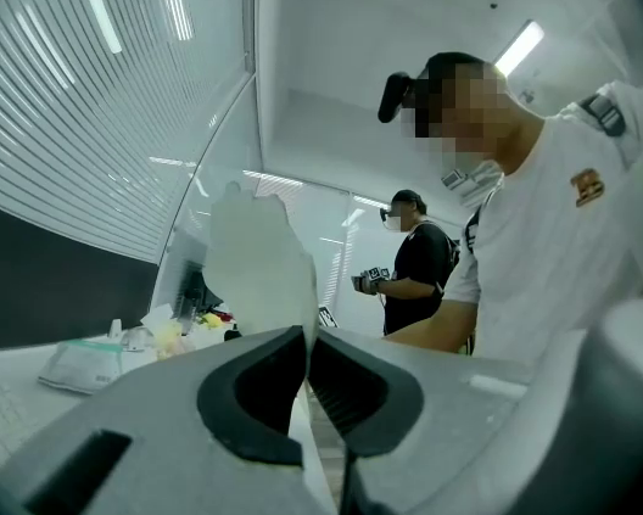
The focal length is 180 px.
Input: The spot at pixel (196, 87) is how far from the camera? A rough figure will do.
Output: About 0.5 meters.
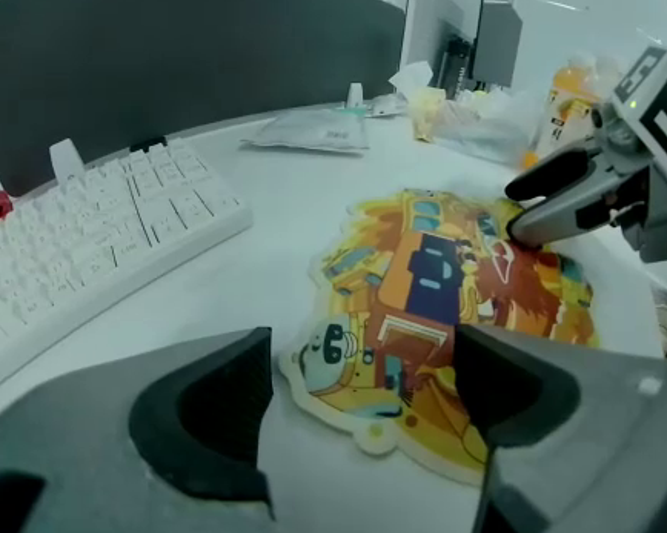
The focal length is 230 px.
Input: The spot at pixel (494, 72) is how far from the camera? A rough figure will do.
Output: About 0.6 meters.
